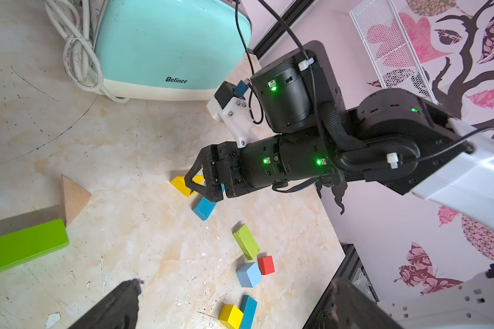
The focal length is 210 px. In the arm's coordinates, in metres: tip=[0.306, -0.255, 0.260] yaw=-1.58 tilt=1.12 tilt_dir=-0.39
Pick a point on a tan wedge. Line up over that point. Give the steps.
Tan wedge: at (73, 197)
Going straight down, the gripper lands at: (113, 298)
Gap right in the picture ≈ -0.076 m
Gap up in the picture ≈ 0.097 m
Picture right, in the arm's axes = (cos(yaw), sin(yaw)) = (cos(-1.58), sin(-1.58)) = (-0.009, -1.000)
Picture up, in the arm's axes = (-sin(yaw), cos(yaw)) = (1.000, -0.009)
Move = gap right * picture right + gap up * picture up = -0.076 * (-0.009, -1.000) + 0.097 * (1.000, -0.009) = (0.098, 0.075) m
Target = tip + move = (0.306, -0.255) + (0.098, 0.075) = (0.404, -0.180) m
Length of the move = sqrt(0.098^2 + 0.075^2) = 0.123 m
Already lined up (within 0.02 m)? 0.123 >= 0.02, so no
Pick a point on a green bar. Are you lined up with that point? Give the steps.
Green bar: at (25, 245)
Going straight down, the gripper lands at: (113, 298)
Gap right in the picture ≈ -0.099 m
Gap up in the picture ≈ 0.042 m
Picture right, in the arm's axes = (cos(yaw), sin(yaw)) = (cos(-1.58), sin(-1.58)) = (-0.009, -1.000)
Picture up, in the arm's axes = (-sin(yaw), cos(yaw)) = (1.000, -0.009)
Move = gap right * picture right + gap up * picture up = -0.099 * (-0.009, -1.000) + 0.042 * (1.000, -0.009) = (0.043, 0.099) m
Target = tip + move = (0.306, -0.255) + (0.043, 0.099) = (0.349, -0.156) m
Length of the move = sqrt(0.043^2 + 0.099^2) = 0.108 m
Lined up (within 0.02 m)? 0.108 >= 0.02, so no
